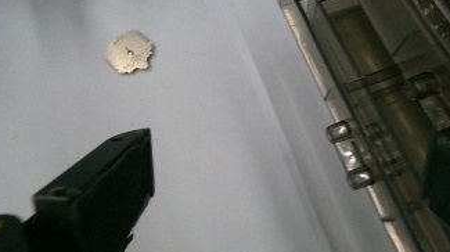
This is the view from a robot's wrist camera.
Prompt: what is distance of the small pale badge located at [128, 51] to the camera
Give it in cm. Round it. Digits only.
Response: 24

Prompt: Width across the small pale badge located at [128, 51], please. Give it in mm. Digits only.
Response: 37

